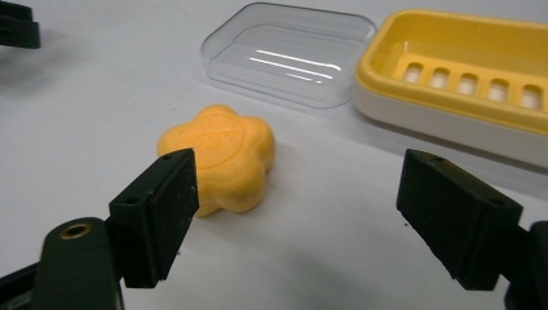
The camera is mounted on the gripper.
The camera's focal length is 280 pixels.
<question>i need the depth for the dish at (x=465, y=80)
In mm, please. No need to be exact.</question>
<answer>about 191 mm</answer>
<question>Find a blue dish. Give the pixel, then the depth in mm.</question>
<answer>not in the image</answer>
